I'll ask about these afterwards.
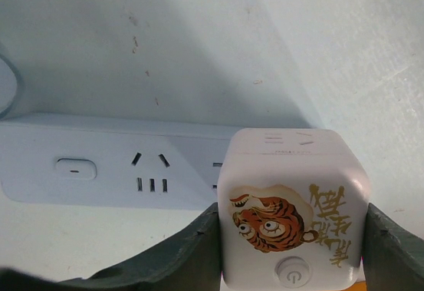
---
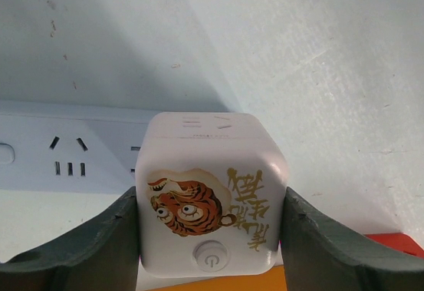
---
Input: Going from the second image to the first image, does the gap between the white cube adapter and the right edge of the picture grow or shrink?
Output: Shrink.
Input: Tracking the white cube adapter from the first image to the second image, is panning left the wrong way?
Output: No.
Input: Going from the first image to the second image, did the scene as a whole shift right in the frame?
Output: No.
